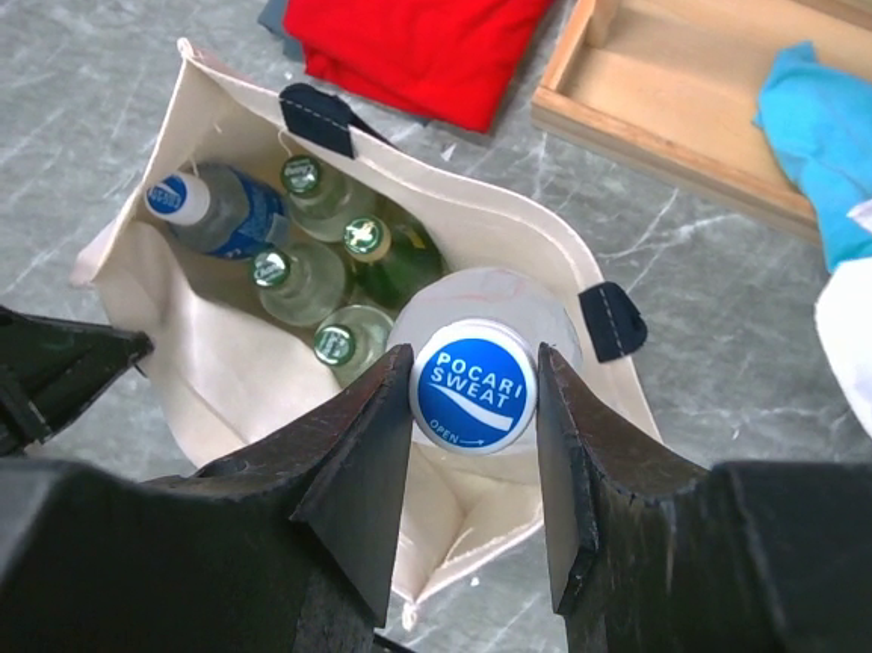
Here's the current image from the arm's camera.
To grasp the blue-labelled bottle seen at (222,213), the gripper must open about 5.8 centimetres.
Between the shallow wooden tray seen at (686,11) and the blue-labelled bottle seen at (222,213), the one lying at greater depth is the shallow wooden tray.
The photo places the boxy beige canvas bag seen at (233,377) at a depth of 36.3 centimetres.
